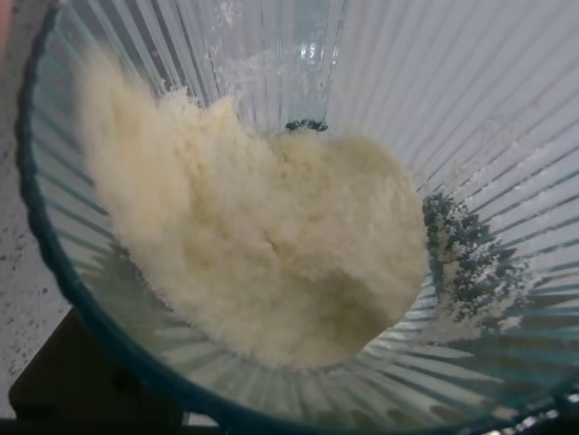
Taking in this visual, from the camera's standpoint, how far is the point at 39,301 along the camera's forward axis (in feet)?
0.63

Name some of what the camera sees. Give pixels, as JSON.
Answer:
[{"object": "cup", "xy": [516, 144]}]

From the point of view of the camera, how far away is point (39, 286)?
0.19m

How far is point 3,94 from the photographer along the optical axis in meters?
0.16

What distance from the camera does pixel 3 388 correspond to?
17.7cm

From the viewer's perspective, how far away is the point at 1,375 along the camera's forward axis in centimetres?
17.6

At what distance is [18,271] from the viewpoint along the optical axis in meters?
0.18

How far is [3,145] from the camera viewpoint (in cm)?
16.3

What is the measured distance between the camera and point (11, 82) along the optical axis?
162 mm
